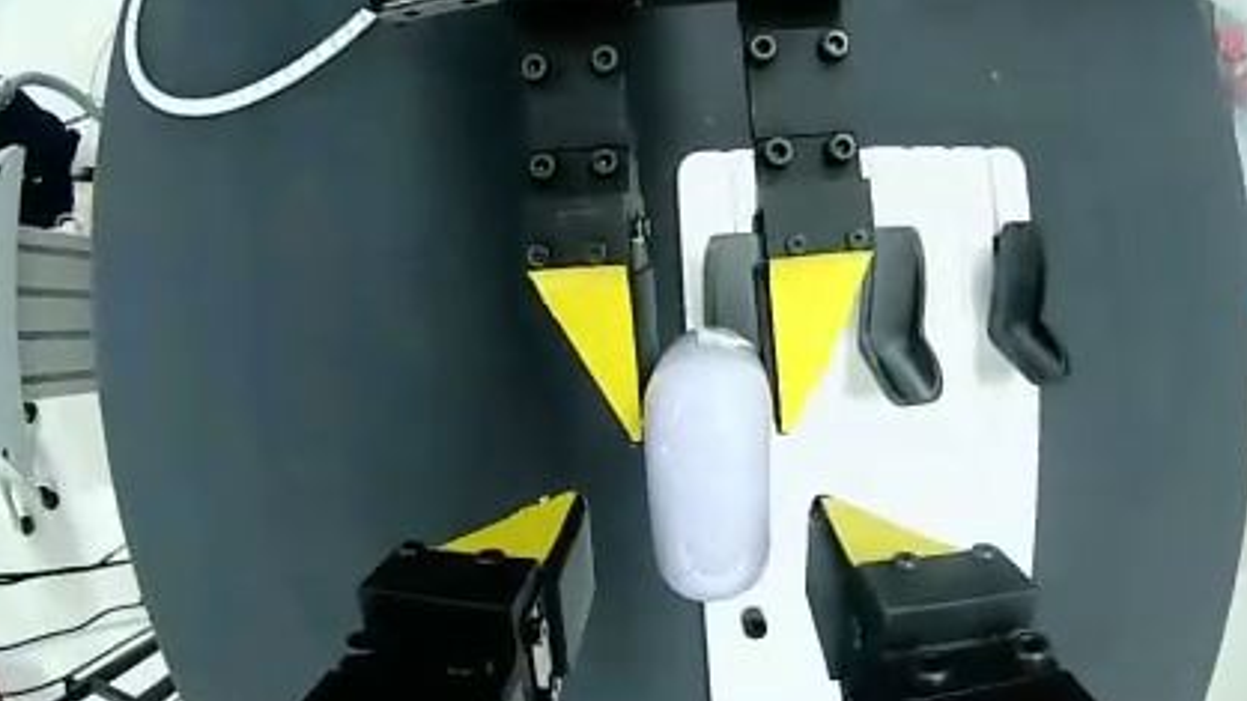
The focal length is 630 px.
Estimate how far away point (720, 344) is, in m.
0.111
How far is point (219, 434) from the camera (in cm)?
24.2
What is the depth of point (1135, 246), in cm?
27.5
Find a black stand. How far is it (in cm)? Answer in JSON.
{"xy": [896, 317], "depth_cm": 22.8}
